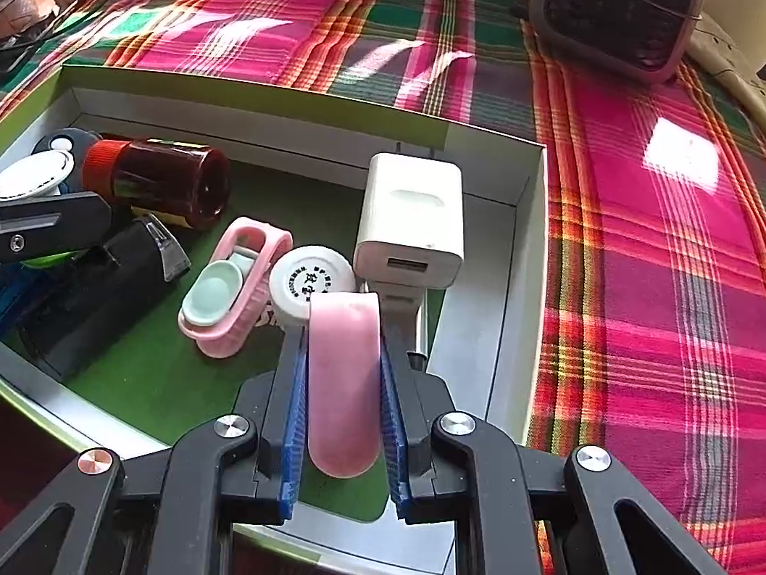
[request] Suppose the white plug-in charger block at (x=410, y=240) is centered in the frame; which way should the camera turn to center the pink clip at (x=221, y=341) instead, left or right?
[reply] Left.
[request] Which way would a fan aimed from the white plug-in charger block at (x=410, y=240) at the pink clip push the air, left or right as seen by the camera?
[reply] Left.
